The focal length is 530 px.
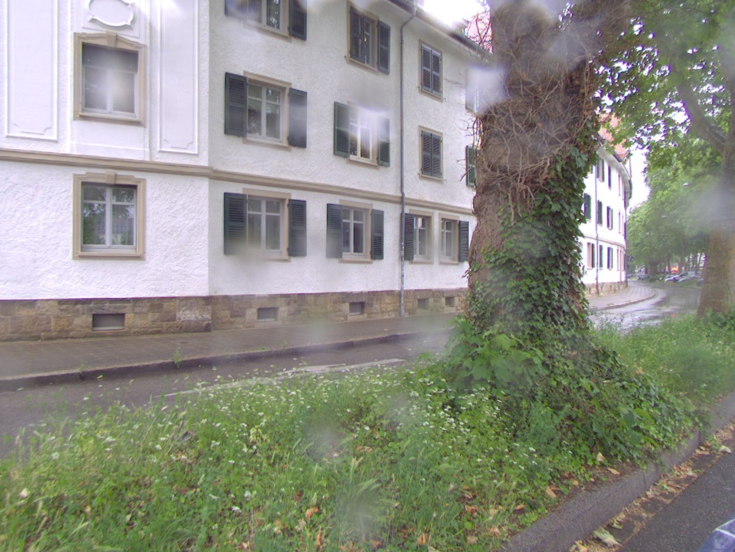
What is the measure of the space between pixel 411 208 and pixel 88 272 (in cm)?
1074

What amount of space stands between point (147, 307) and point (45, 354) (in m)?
2.90

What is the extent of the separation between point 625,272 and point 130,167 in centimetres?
4498

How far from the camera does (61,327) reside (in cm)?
1074

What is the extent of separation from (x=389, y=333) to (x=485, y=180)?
8.20m

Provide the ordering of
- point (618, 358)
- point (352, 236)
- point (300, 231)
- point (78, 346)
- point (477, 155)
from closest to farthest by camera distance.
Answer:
point (477, 155) < point (618, 358) < point (78, 346) < point (300, 231) < point (352, 236)

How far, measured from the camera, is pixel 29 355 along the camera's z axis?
8.76 meters

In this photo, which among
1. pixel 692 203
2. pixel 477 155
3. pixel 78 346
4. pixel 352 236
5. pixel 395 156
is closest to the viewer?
pixel 477 155

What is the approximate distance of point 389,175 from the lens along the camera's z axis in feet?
57.3

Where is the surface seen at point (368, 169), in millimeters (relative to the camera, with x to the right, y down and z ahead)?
(-10, -3208, 16713)

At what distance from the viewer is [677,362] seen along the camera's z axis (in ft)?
24.1

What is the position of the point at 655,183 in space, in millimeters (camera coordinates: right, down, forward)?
(36254, -11325, 71862)

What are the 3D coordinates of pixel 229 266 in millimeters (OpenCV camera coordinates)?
(-3517, -235, 13154)

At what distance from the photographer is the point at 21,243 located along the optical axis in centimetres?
1042

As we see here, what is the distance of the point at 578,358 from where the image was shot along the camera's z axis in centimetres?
793

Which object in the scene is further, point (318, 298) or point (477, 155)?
point (318, 298)

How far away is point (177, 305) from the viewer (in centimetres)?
1202

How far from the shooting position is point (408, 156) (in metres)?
18.3

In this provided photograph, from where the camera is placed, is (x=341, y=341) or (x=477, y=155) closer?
(x=477, y=155)

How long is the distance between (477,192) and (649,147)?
18856 millimetres

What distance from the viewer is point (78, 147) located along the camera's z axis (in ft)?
35.8

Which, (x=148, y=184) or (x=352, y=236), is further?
(x=352, y=236)

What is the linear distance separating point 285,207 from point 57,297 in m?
6.16
